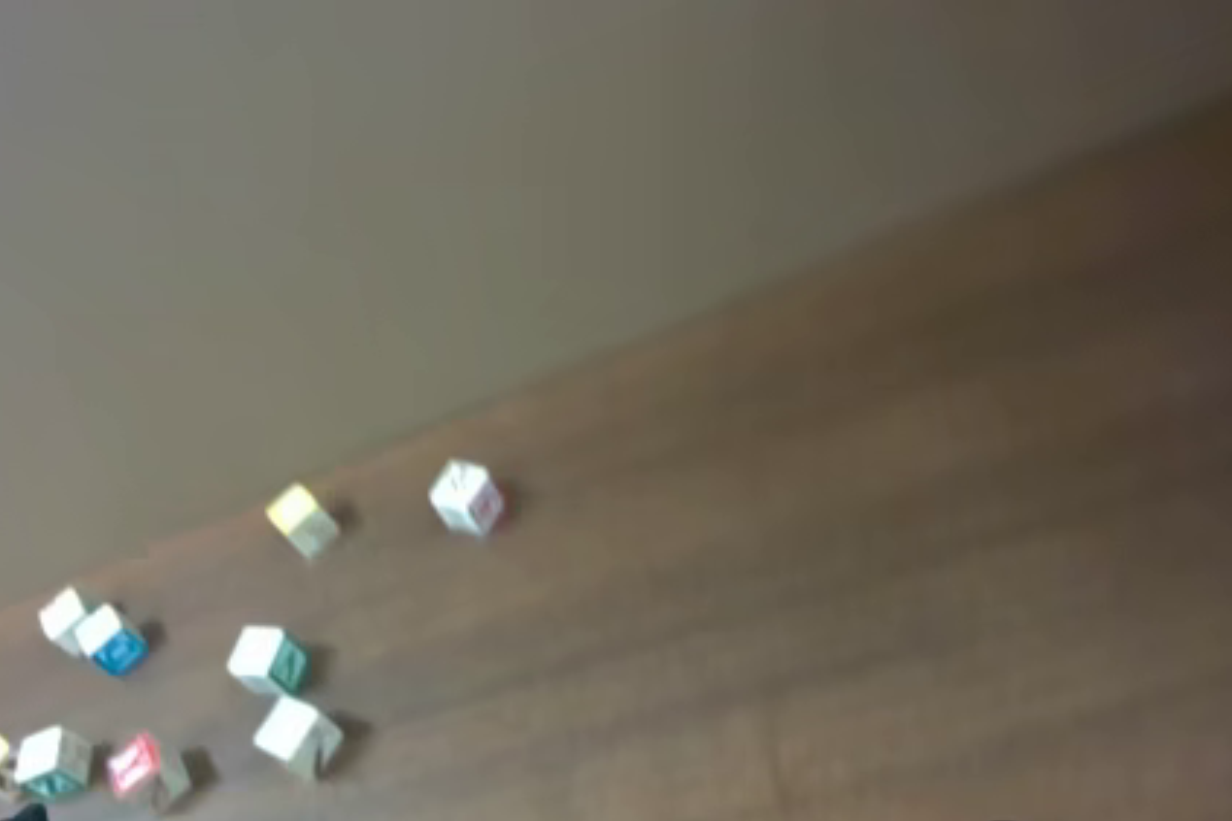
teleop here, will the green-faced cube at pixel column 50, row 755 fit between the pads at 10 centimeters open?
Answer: Yes.
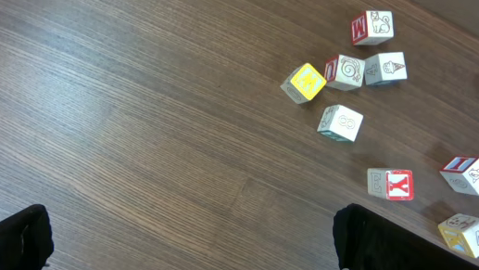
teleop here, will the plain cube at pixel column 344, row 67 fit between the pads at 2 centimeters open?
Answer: No.
